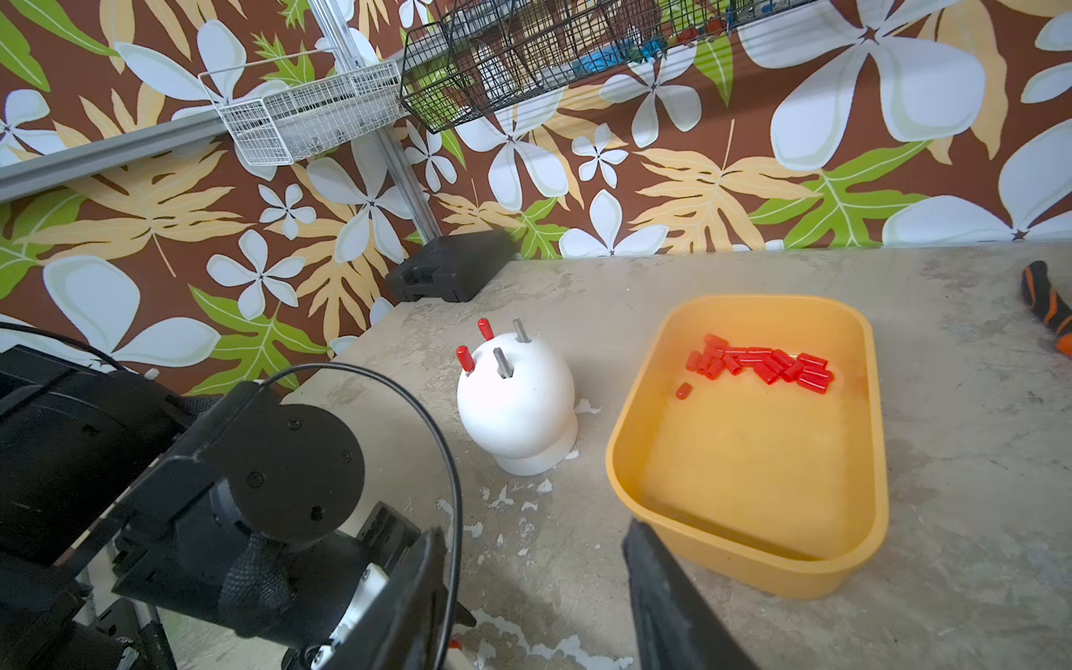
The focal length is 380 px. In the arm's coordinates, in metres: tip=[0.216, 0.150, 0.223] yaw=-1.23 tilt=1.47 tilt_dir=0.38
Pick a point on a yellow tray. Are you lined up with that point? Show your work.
Yellow tray: pixel (750, 468)
Going straight down, the gripper lands: below the picture
Gap right in the picture ≈ 0.115 m
Gap up in the picture ≈ 0.154 m
Picture right, in the arm's axes = (cos(yaw), sin(yaw)) = (cos(-1.23), sin(-1.23)) = (0.334, -0.942)
Picture up, in the arm's axes = (-sin(yaw), cos(yaw)) = (0.942, 0.334)
Move = gap right × picture right + gap up × picture up = 0.115 × (0.334, -0.942) + 0.154 × (0.942, 0.334) = (0.183, -0.057) m
New position = tip + move = (0.216, 0.150) + (0.183, -0.057) = (0.399, 0.093) m
Distance to move = √(0.183² + (-0.057)²) = 0.192 m
Lined up (within 0.02 m)? 0.192 ≥ 0.02, so no
